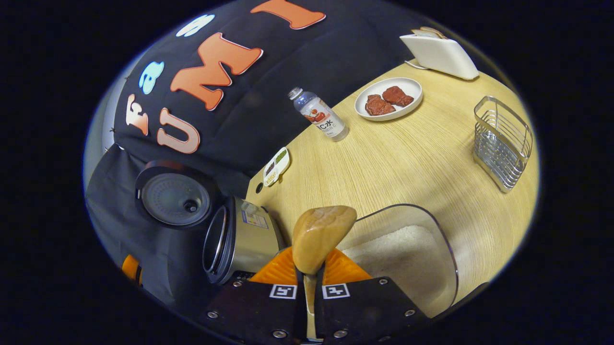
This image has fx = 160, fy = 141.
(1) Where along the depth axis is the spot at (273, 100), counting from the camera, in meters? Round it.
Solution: I'd estimate 0.53 meters.
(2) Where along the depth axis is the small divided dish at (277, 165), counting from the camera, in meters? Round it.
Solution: I'd estimate 0.60 meters.
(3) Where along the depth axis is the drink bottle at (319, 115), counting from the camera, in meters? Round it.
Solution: I'd estimate 0.34 meters.
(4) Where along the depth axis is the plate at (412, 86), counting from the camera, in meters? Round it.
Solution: I'd estimate 0.26 meters.
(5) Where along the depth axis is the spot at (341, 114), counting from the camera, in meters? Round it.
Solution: I'd estimate 0.48 meters.
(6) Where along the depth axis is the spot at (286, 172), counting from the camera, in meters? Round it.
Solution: I'd estimate 0.55 meters.
